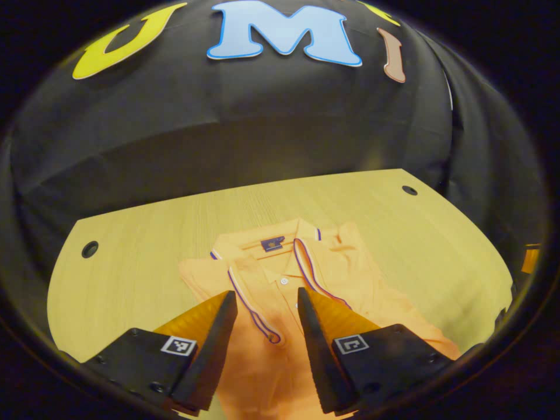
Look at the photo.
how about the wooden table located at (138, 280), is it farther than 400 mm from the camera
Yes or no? No
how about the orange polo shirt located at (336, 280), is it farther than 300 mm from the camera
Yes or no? No
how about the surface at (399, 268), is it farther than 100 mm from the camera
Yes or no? Yes
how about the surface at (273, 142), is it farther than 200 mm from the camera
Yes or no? Yes
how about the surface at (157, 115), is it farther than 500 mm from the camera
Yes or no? No
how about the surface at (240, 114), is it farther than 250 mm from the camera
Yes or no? Yes
